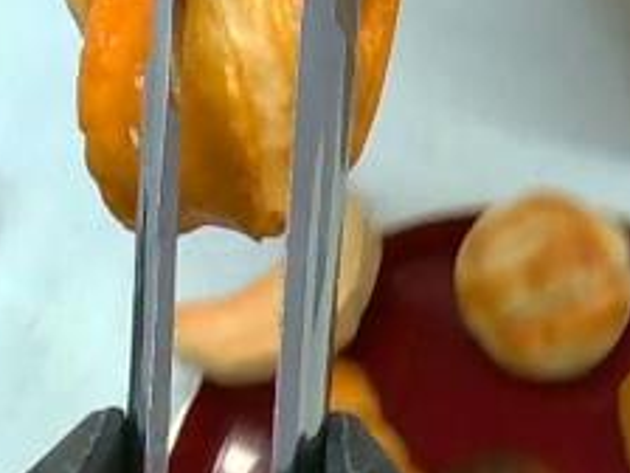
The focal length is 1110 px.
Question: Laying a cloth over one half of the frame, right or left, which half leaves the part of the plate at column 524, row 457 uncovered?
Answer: left

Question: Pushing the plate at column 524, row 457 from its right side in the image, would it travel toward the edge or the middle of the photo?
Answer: the middle

